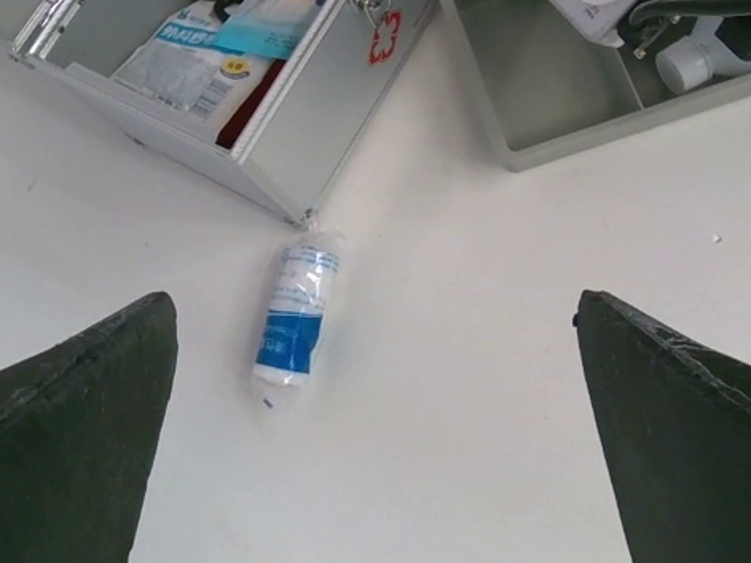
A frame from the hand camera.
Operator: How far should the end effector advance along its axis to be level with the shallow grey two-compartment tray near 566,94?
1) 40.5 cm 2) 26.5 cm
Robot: 2) 26.5 cm
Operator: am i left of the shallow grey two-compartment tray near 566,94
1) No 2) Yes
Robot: 2) Yes
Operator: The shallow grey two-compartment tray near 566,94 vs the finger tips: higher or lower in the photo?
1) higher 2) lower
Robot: 1) higher
